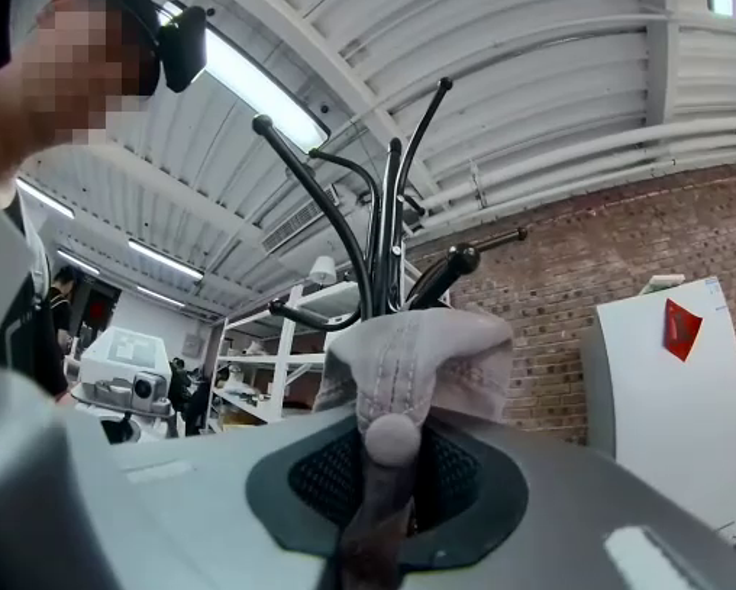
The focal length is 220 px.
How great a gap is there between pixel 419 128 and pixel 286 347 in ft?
4.964

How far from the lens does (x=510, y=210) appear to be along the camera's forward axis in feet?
4.494

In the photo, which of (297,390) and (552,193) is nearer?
(552,193)

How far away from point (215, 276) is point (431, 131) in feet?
13.679

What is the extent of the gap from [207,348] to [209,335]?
0.438 metres

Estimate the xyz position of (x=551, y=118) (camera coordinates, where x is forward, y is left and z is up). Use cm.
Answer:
(91.7, -117.8, 120.0)

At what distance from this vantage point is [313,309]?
5.516ft

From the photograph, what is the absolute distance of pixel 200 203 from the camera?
1.951m

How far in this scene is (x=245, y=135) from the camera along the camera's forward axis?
137.9 cm

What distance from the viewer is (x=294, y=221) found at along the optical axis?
193.5 cm

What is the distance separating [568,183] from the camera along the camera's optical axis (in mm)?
974

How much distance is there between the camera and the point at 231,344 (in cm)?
299.4

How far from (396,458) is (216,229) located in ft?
10.660

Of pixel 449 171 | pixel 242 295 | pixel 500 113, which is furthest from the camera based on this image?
pixel 242 295

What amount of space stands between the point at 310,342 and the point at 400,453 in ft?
7.849

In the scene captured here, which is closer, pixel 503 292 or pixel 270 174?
pixel 503 292

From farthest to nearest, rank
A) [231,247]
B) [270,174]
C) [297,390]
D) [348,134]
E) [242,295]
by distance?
[242,295], [231,247], [297,390], [270,174], [348,134]

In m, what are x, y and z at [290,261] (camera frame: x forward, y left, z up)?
(2.459, 0.890, 0.380)

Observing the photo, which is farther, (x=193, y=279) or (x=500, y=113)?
(x=193, y=279)

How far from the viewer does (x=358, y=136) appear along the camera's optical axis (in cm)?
138.6

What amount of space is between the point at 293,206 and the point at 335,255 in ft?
2.181

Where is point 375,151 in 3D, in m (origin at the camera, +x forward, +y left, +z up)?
(1.489, -0.040, 1.085)

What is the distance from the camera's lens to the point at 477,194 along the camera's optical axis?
4.262ft
